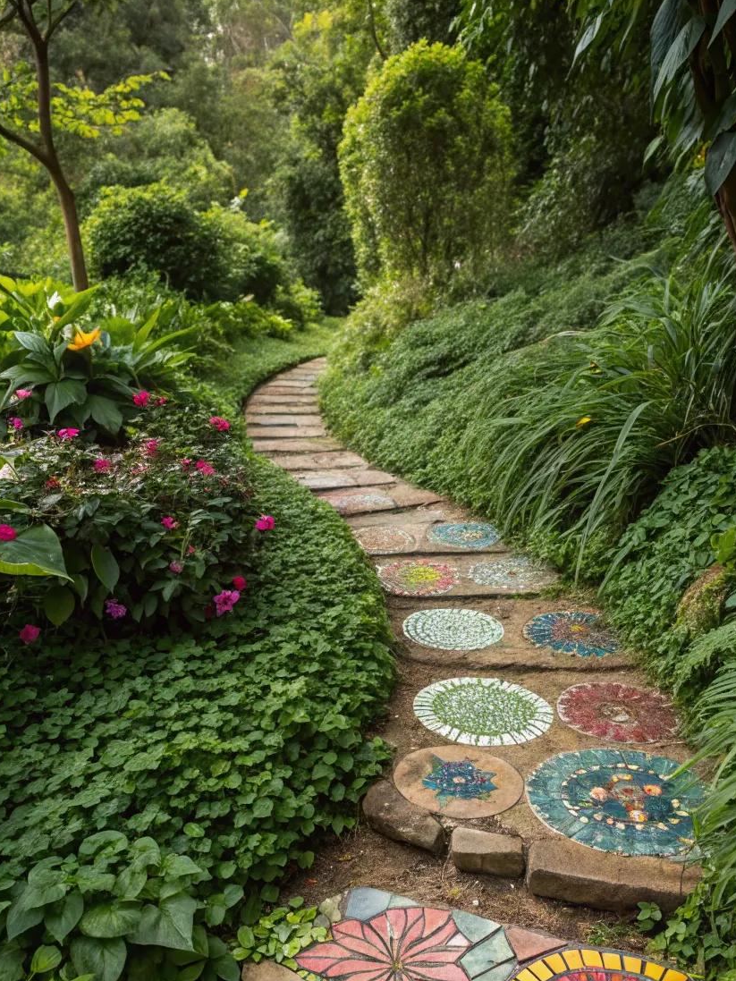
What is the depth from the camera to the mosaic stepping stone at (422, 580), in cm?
319.7
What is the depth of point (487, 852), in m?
1.67
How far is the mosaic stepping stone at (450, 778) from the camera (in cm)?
190.6
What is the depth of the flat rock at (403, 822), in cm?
180.0
